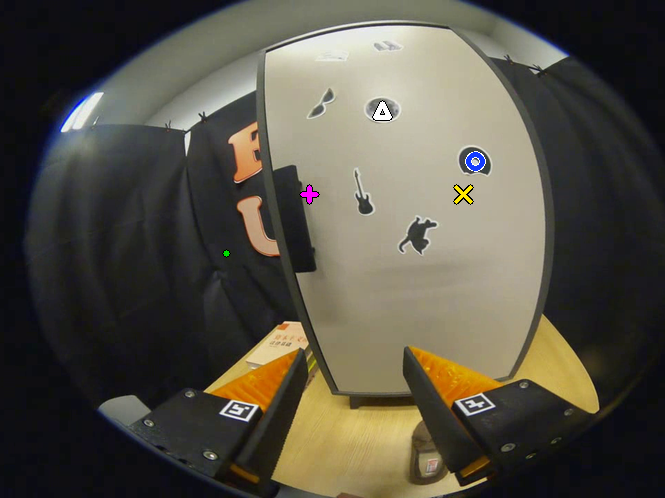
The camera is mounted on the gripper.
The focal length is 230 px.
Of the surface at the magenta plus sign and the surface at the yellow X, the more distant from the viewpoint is the surface at the magenta plus sign.
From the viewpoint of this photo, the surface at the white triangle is 8.6 inches away.
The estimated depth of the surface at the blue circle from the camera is 8.1 inches.
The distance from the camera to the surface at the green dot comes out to 41.8 inches.
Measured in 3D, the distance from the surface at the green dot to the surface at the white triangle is 41.5 inches.
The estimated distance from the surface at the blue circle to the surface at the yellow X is 2.0 inches.
